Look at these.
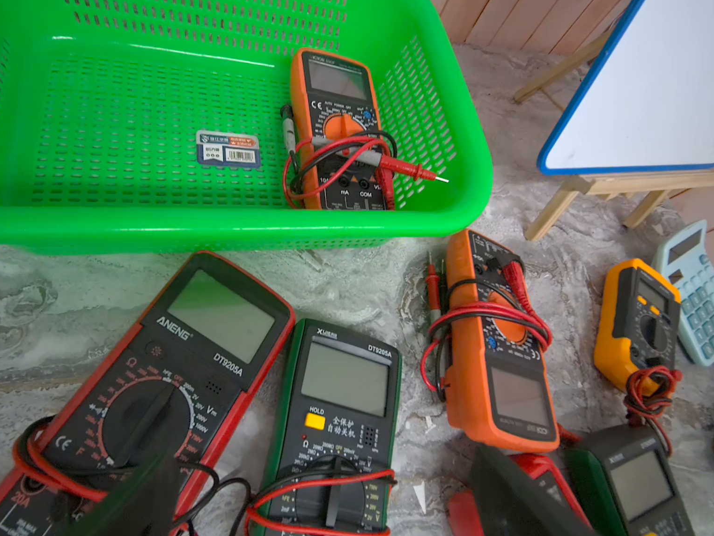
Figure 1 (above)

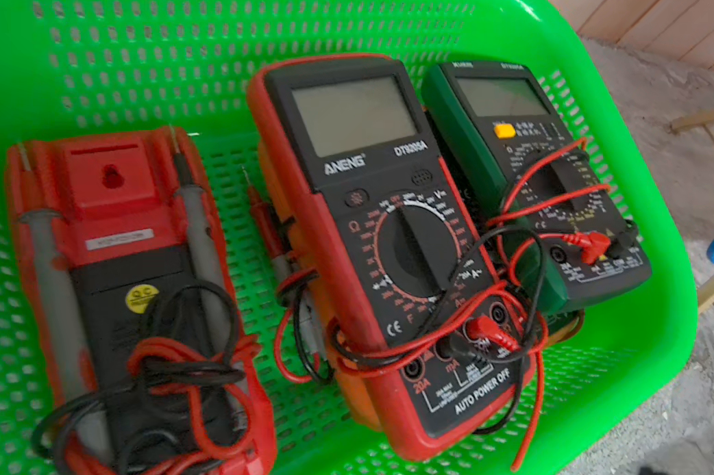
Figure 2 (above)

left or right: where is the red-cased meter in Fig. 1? Right
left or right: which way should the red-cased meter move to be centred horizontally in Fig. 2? Right
